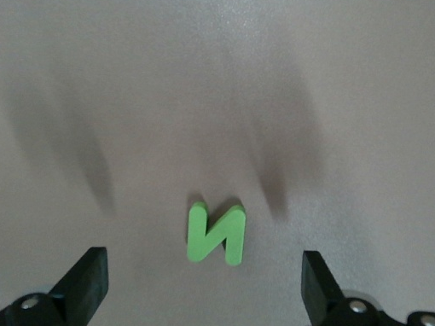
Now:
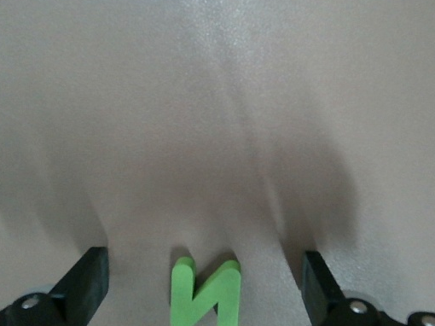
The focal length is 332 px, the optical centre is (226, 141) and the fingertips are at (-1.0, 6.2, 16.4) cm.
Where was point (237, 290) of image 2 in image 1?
[242, 229]
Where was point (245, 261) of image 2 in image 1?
[248, 206]
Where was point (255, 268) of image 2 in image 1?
[257, 212]
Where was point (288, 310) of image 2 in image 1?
[283, 247]
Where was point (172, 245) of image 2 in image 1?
[187, 191]
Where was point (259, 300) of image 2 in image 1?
[260, 238]
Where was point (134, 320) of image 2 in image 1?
[156, 253]
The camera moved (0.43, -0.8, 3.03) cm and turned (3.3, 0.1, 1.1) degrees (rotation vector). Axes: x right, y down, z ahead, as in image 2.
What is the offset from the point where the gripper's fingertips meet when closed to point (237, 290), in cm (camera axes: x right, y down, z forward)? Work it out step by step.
Same point in image 1: (242, 229)
Lens distortion: small
Without the rotation = (242, 229) rotated by (-3.3, -0.1, -1.1) degrees = (244, 249)
Disparity in y = 249 − 290 = -41 px
Pixels from centre = 249 − 141 = 108 px
Depth = (focal length × move down − pixels from centre × move ahead) / disparity = (332 × (-0.8) − 108 × 3.03) / (-41) = (-265.6 − 327.24) / (-41) = -592.84 / (-41) = 14.5 cm
Right of the camera = (x − centre x) × depth / focal length = (237 − 226) × 14.5 / 332 = 0.5 cm
Down from the camera = (y − centre y) × depth / focal length = (290 − 141) × 14.5 / 332 = 6.5 cm
From the fingertips = (right, down, depth) − fingertips = (0.5, 6.5, 14.5) − (-1.0, 6.2, 16.4) = (1.5, 0.3, -1.9) cm
Would closing now pinch that exact spot? yes
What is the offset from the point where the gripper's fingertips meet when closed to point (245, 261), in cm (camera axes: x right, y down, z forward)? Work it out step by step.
Same point in image 1: (248, 206)
Lens distortion: small
Without the rotation = (248, 206) rotated by (-3.3, -0.1, -1.1) degrees = (249, 226)
Disparity in y = 226 − 261 = -35 px
Pixels from centre = 226 − 141 = 85 px
Depth = (focal length × move down − pixels from centre × move ahead) / disparity = (332 × (-0.8) − 85 × 3.03) / (-35) = (-265.6 − 257.55) / (-35) = -523.15 / (-35) = 14.9 cm
Right of the camera = (x − centre x) × depth / focal length = (245 − 226) × 14.9 / 332 = 0.9 cm
Down from the camera = (y − centre y) × depth / focal length = (261 − 141) × 14.9 / 332 = 5.4 cm
From the fingertips = (right, down, depth) − fingertips = (0.9, 5.4, 14.9) − (-1.0, 6.2, 16.4) = (1.9, -0.8, -1.5) cm
Would closing now pinch that exact spot? yes
